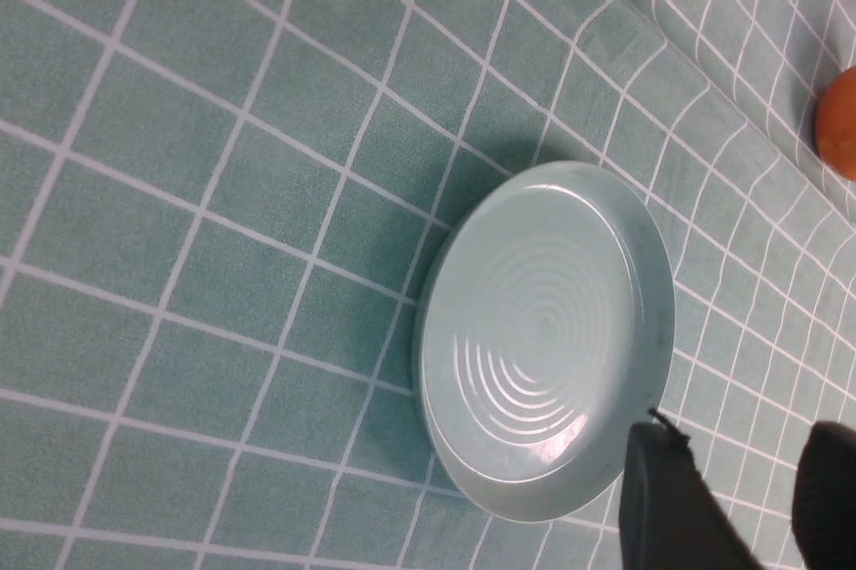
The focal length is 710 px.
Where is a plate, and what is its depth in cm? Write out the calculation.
Location: (544, 335)
Edge pixels: (543, 165), (543, 520)
Size in the image = 520 - 165 = 355 px
Physical size ≈ 17.6 cm
Depth = focal length · physical size / size in the image = 710 · 17.6 / 355 = 35.2 cm
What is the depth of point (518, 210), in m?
0.342
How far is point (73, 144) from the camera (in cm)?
22.4
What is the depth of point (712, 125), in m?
0.469
